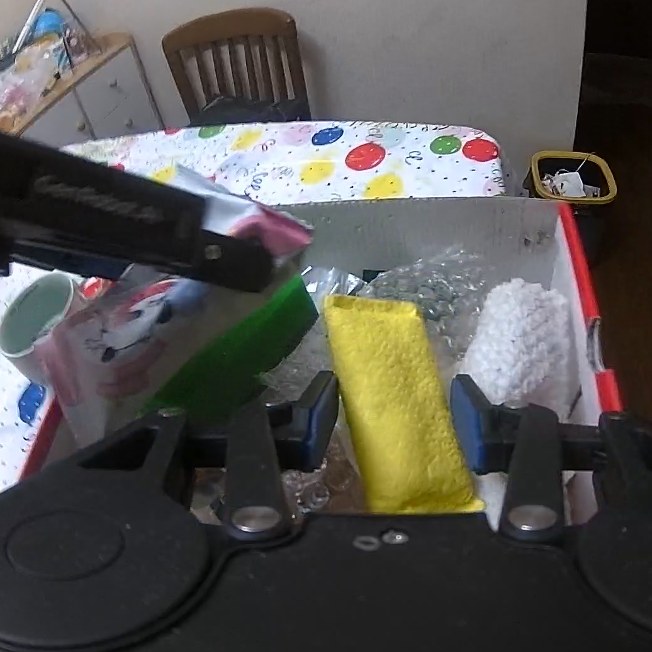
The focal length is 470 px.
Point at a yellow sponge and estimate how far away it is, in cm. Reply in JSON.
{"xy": [401, 399], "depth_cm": 12.9}
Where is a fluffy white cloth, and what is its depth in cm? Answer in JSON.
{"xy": [523, 343], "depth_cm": 19.3}
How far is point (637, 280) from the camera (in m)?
1.27
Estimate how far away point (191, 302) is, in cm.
15.8
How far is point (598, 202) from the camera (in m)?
1.12
